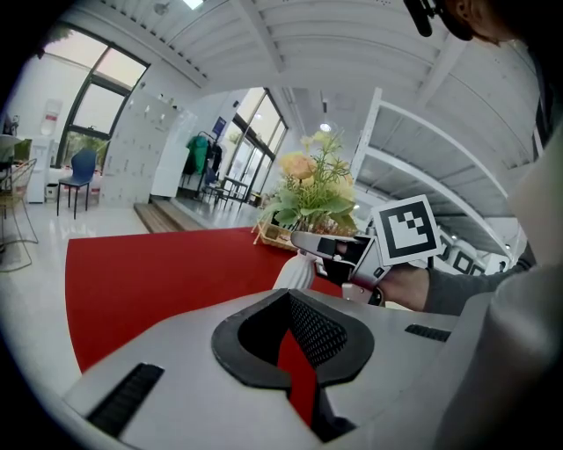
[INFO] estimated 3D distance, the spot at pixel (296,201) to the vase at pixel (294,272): 11.5 cm.
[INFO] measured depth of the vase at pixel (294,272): 20.9 cm.
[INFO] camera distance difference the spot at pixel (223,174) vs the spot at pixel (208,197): 57.7 cm.
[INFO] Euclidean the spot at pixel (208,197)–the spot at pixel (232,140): 193.6 cm.
